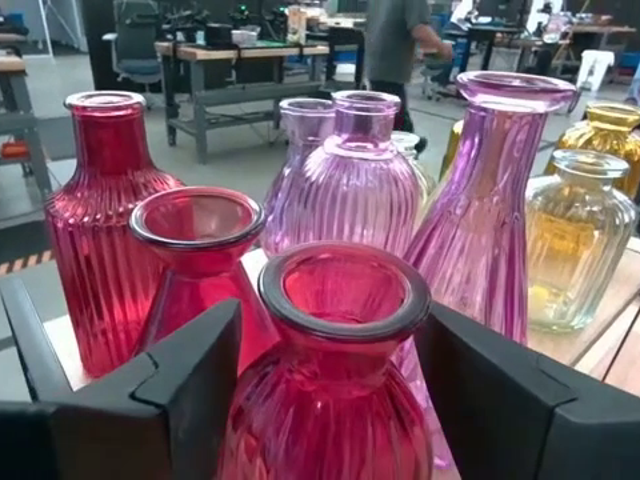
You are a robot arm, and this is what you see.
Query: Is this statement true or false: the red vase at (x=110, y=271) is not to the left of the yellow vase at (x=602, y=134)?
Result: False.
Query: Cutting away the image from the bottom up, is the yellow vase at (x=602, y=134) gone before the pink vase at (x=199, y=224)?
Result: No.
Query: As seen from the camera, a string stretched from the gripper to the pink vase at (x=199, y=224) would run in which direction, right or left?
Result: Left.
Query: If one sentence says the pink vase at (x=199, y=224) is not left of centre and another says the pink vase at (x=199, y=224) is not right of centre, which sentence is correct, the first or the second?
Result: The second.
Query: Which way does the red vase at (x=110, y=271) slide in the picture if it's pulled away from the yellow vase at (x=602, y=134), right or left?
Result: Left.
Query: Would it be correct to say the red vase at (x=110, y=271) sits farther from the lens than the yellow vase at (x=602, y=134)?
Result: No.
